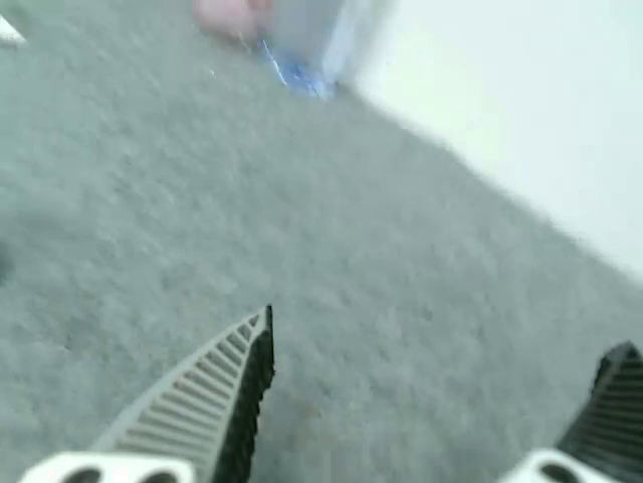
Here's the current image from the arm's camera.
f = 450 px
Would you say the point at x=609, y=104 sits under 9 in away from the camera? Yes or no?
No
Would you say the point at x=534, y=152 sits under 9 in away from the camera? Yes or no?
No
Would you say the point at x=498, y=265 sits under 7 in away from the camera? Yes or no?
No
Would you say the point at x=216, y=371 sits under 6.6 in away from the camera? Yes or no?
Yes
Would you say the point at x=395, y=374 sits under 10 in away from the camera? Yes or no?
Yes
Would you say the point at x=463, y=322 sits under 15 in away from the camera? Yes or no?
Yes
